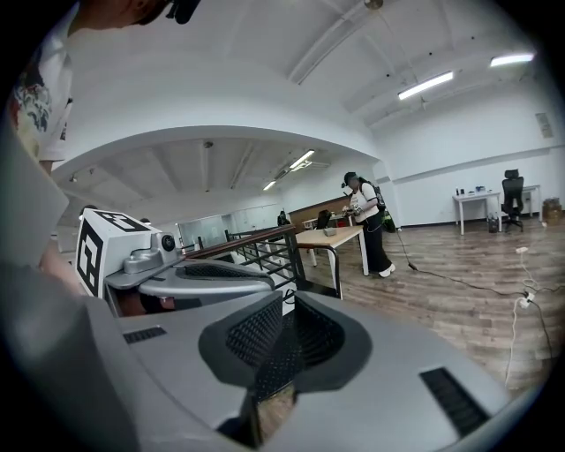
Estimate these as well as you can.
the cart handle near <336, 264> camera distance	833 mm
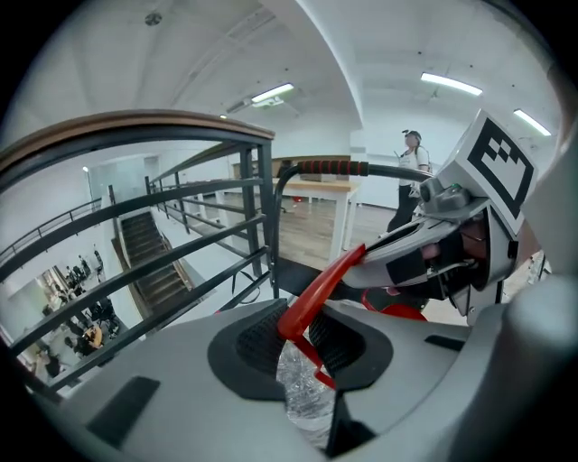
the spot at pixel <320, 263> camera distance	1303 mm
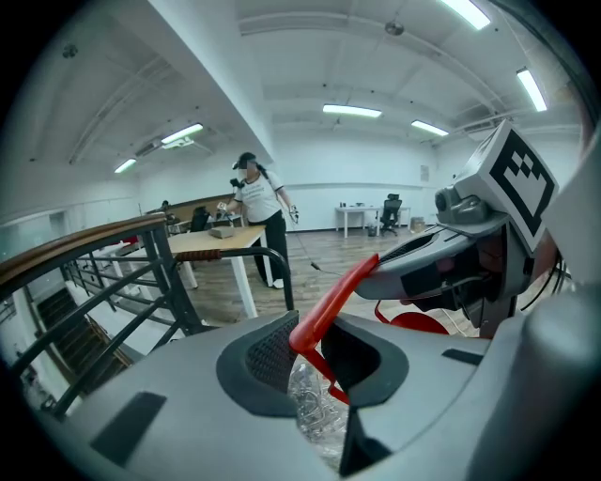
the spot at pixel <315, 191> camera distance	4021 mm
